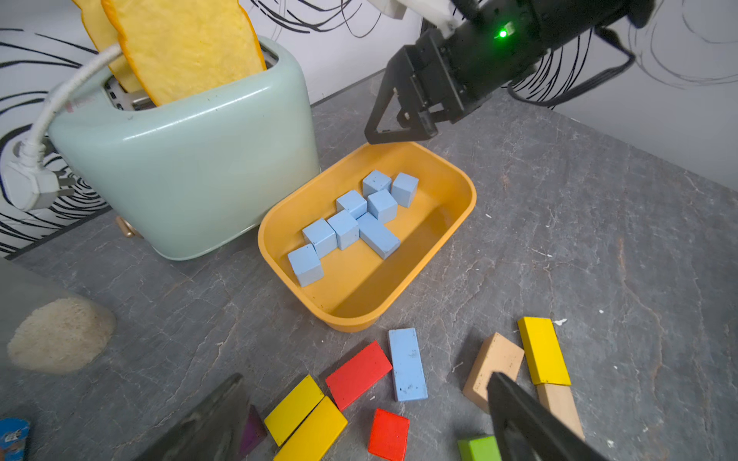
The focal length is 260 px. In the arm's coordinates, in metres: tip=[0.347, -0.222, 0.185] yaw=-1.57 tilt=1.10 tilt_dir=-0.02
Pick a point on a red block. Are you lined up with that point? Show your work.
Red block: at (359, 373)
Going straight down, the gripper lands at: (360, 410)
Error right in the picture: about -0.001 m
Error up in the picture: about 0.027 m
Picture right, in the arm's axes = (cos(yaw), sin(yaw)) = (cos(-1.57), sin(-1.57)) = (0.001, -1.000)
Picture up, in the arm's axes = (-sin(yaw), cos(yaw)) = (1.000, 0.001)
Move = error right * picture right + error up * picture up = -0.001 * (0.001, -1.000) + 0.027 * (1.000, 0.001) = (0.027, 0.001) m
New position = tip + move = (0.347, -0.222) + (0.027, 0.001) = (0.374, -0.221) m
Length of the move = sqrt(0.027^2 + 0.001^2) = 0.027 m
Lined up (within 0.02 m)? 0.027 >= 0.02, so no
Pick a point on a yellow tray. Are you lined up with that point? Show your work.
Yellow tray: at (362, 284)
Going straight down, the gripper lands at: (360, 410)
Error right in the picture: about 0.001 m
Error up in the picture: about 0.119 m
Picture right, in the arm's axes = (cos(yaw), sin(yaw)) = (cos(-1.57), sin(-1.57)) = (0.001, -1.000)
Picture up, in the arm's axes = (-sin(yaw), cos(yaw)) = (1.000, 0.001)
Move = error right * picture right + error up * picture up = 0.001 * (0.001, -1.000) + 0.119 * (1.000, 0.001) = (0.119, -0.001) m
New position = tip + move = (0.347, -0.222) + (0.119, -0.001) = (0.466, -0.223) m
Length of the move = sqrt(0.119^2 + (-0.001)^2) = 0.119 m
Lined up (within 0.02 m)? 0.119 >= 0.02, so no
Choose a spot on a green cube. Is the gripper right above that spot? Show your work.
Green cube: at (482, 447)
Going straight down, the gripper lands at: (360, 410)
Error right in the picture: about 0.098 m
Error up in the picture: about -0.025 m
Picture right, in the arm's axes = (cos(yaw), sin(yaw)) = (cos(-1.57), sin(-1.57)) = (0.001, -1.000)
Picture up, in the arm's axes = (-sin(yaw), cos(yaw)) = (1.000, 0.001)
Move = error right * picture right + error up * picture up = 0.098 * (0.001, -1.000) + (-0.025) * (1.000, 0.001) = (-0.025, -0.098) m
New position = tip + move = (0.347, -0.222) + (-0.025, -0.098) = (0.322, -0.320) m
Length of the move = sqrt((-0.025)^2 + (-0.098)^2) = 0.101 m
Lined up (within 0.02 m)? 0.101 >= 0.02, so no
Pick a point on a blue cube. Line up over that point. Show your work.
Blue cube: at (342, 221)
Going straight down, the gripper lands at: (360, 410)
Error right in the picture: about -0.026 m
Error up in the picture: about 0.183 m
Picture right, in the arm's axes = (cos(yaw), sin(yaw)) = (cos(-1.57), sin(-1.57)) = (0.001, -1.000)
Picture up, in the arm's axes = (-sin(yaw), cos(yaw)) = (1.000, 0.001)
Move = error right * picture right + error up * picture up = -0.026 * (0.001, -1.000) + 0.183 * (1.000, 0.001) = (0.183, 0.026) m
New position = tip + move = (0.347, -0.222) + (0.183, 0.026) = (0.530, -0.196) m
Length of the move = sqrt(0.183^2 + 0.026^2) = 0.185 m
Lined up already (within 0.02 m)? 0.185 >= 0.02, so no
